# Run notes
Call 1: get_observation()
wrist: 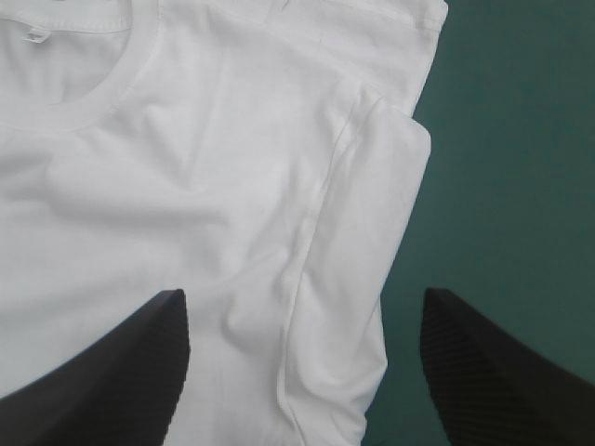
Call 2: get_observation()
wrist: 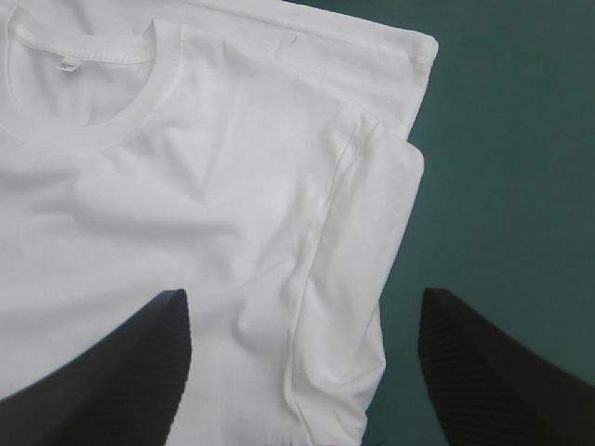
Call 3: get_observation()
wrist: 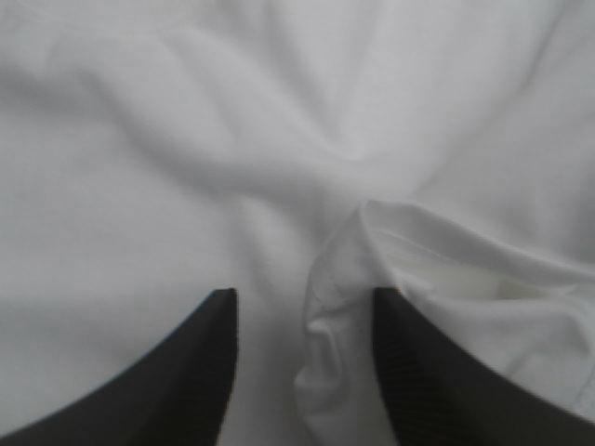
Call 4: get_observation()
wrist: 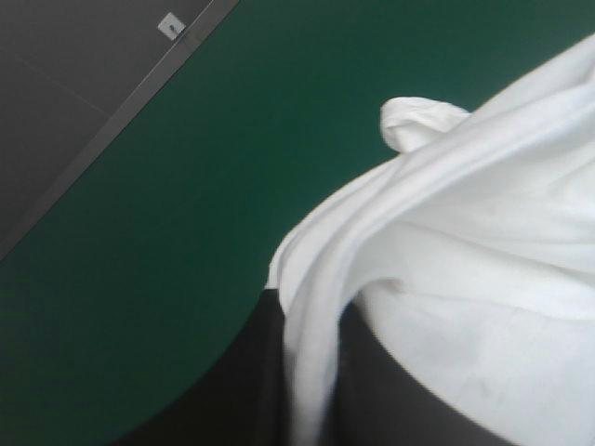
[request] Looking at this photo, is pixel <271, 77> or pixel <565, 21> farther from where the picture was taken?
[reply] Pixel <271, 77>.
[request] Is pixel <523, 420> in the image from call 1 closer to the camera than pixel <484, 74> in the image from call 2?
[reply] Yes.
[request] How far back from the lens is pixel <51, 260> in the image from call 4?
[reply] 51cm.
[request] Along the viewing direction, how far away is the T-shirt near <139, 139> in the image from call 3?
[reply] 20cm.
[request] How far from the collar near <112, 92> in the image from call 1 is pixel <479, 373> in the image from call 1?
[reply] 31cm.
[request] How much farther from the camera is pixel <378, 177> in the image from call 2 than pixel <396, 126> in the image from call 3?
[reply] 17cm.
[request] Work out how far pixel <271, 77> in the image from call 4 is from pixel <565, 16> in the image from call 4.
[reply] 24cm.
